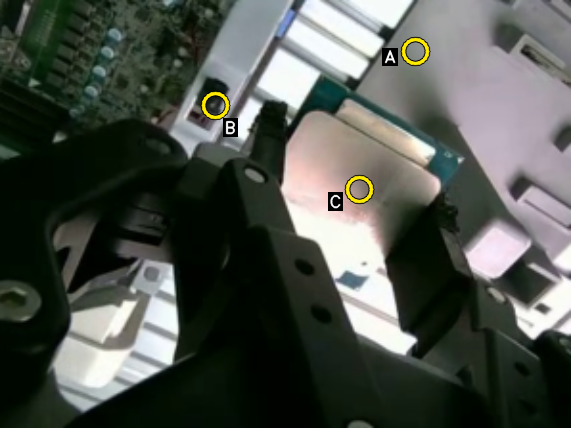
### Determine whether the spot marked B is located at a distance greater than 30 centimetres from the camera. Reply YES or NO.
NO

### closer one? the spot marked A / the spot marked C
Looks like the spot marked C.

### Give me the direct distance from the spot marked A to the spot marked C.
It comes to 23.7 centimetres.

